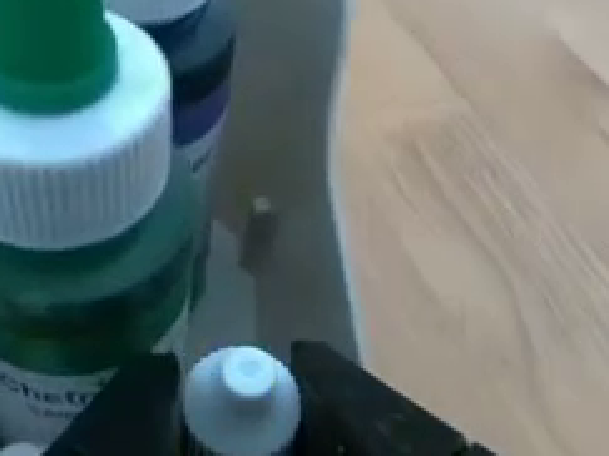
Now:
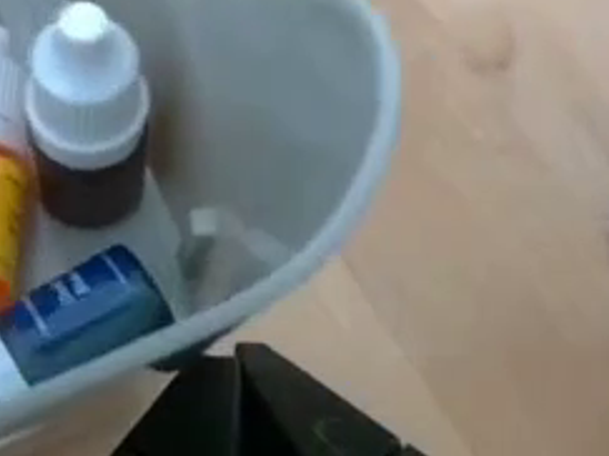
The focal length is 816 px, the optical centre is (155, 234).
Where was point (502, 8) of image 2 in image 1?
out of view
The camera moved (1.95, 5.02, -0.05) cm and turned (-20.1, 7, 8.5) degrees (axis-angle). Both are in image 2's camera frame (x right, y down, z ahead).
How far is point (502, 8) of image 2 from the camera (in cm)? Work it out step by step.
Match in image 1: out of view, so can't triangulate
Depth by eye ≈ 17.5 cm
